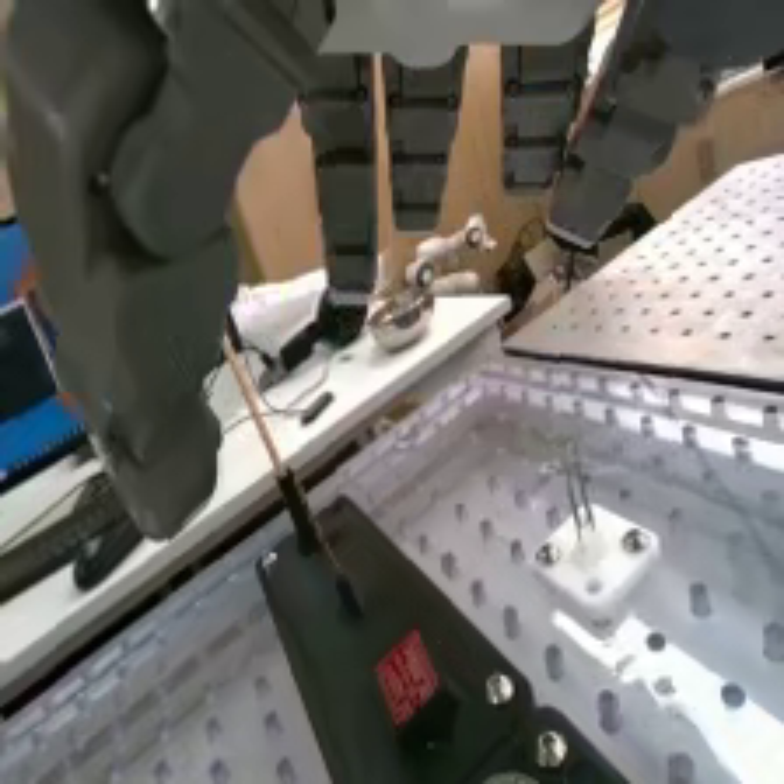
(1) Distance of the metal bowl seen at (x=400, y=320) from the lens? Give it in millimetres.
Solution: Approximately 800 mm
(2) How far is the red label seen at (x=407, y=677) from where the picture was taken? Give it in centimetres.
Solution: Approximately 16.9 cm
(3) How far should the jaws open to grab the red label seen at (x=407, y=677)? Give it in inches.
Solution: Approximately 0.7 in
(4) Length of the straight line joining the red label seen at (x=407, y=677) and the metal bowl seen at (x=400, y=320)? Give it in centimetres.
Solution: Approximately 65.2 cm
